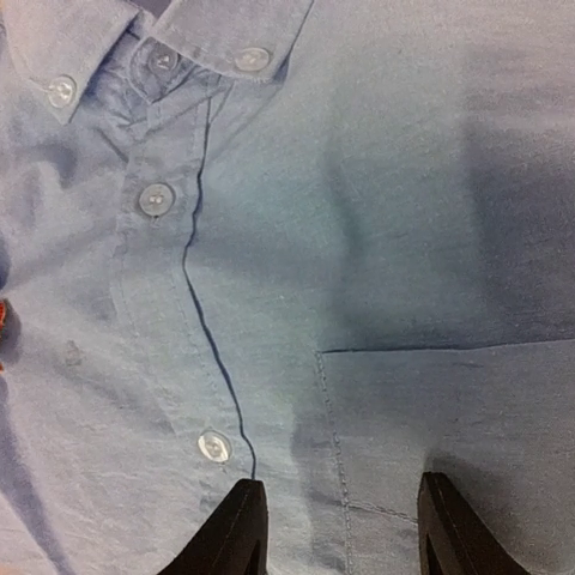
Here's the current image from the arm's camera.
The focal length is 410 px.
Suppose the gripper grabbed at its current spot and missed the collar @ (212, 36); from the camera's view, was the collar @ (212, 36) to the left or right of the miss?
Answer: left
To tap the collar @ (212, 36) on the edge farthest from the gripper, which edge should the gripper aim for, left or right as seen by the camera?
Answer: left
